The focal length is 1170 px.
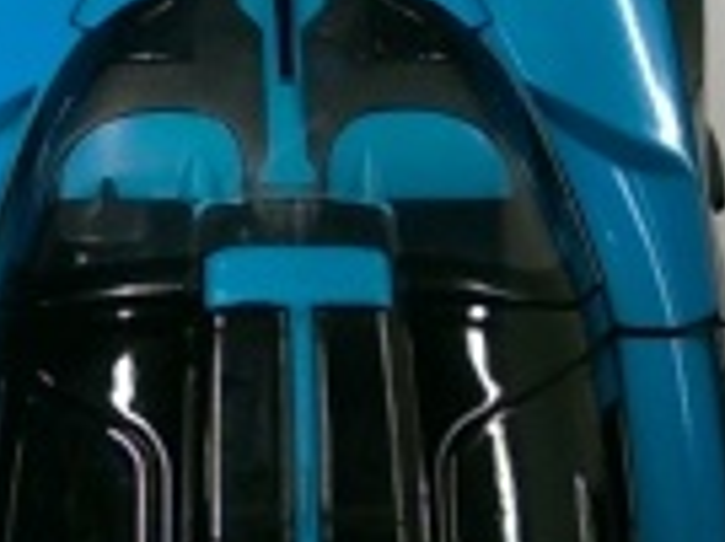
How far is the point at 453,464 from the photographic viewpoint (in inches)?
2.66

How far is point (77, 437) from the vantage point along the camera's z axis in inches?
2.60

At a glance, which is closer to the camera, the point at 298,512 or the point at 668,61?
the point at 298,512

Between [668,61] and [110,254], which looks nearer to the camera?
[110,254]

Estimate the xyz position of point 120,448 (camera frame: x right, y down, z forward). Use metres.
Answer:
(-0.014, 0.010, 0.065)

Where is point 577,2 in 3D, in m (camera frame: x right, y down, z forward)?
(0.017, -0.021, 0.095)

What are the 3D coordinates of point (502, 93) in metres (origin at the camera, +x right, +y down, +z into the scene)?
(0.010, -0.014, 0.092)

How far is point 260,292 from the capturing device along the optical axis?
0.217 feet

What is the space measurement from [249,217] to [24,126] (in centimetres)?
2.6

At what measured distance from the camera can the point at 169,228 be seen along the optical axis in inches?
2.86

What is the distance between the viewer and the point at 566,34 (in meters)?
0.094

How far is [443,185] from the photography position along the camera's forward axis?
8.7 cm

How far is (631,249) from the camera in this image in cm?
8.9

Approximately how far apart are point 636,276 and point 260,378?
0.116 ft

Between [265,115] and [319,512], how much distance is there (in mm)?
36

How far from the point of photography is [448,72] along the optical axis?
3.63 inches

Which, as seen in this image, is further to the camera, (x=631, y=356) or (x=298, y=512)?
(x=631, y=356)

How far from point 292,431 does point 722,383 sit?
0.126ft

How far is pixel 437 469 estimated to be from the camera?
6.7cm
